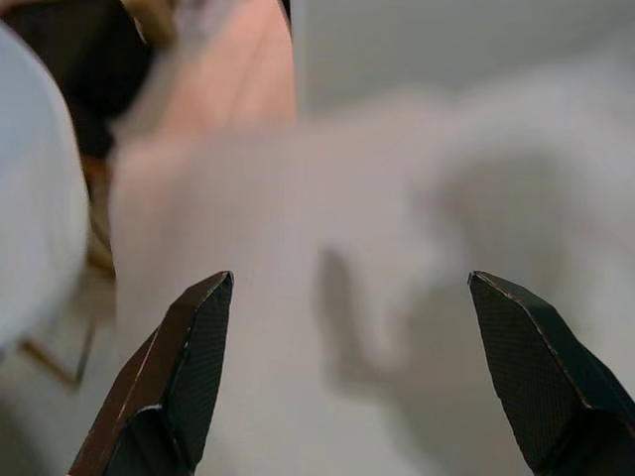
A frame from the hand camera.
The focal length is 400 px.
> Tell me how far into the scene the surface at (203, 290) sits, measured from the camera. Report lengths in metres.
Estimated at 0.094 metres.
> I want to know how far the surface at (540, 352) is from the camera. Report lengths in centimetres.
That's 7.5 centimetres.
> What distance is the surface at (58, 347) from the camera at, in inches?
33.6 inches from the camera.
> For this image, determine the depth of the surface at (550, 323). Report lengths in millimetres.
Looks like 80 millimetres.
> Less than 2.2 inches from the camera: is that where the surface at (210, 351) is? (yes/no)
No.
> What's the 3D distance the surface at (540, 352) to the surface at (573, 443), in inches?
My estimate is 0.6 inches.
